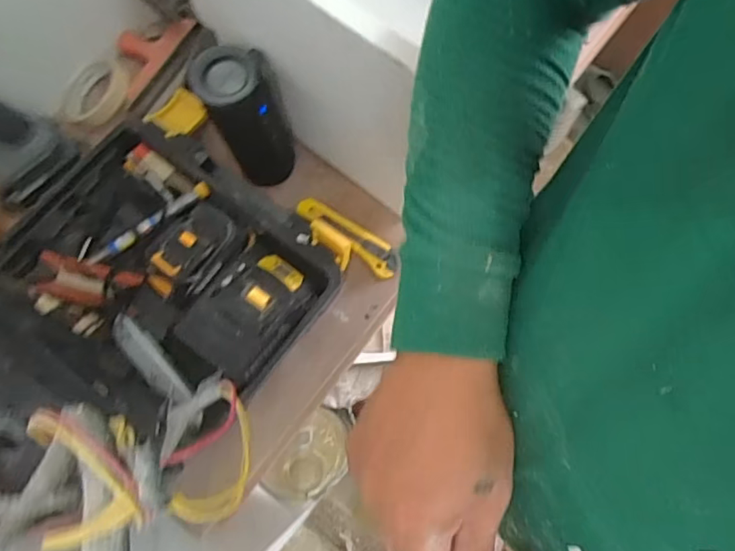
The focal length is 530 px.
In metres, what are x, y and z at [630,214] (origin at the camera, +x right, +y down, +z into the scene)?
(0.106, -0.025, 0.207)

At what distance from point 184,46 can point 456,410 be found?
0.644 metres

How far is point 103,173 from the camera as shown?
660 millimetres

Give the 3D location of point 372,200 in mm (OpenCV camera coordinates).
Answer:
(8, -97, 690)

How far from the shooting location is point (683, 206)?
183 millimetres

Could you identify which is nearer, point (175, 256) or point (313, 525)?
point (175, 256)

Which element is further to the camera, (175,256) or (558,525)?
(175,256)

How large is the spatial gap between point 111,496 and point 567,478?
0.217 m

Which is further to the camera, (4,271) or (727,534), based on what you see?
(4,271)

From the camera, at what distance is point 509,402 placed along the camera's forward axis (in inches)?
11.29

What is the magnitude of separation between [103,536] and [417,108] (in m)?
0.268

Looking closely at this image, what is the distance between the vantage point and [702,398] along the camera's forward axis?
0.628ft

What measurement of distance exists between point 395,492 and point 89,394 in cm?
41.9

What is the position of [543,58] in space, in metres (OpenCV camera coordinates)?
(0.095, -0.116, 0.279)

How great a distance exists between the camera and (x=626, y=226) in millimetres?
207

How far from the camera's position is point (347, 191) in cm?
69.6

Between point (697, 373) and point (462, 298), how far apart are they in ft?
0.378

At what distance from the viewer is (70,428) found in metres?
0.284

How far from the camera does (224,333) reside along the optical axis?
0.566 m

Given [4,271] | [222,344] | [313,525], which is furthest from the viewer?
[313,525]

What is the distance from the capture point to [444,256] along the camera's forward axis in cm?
27.6

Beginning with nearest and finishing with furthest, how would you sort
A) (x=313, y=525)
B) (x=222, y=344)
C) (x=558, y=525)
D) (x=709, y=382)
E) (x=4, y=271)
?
(x=709, y=382), (x=558, y=525), (x=222, y=344), (x=4, y=271), (x=313, y=525)
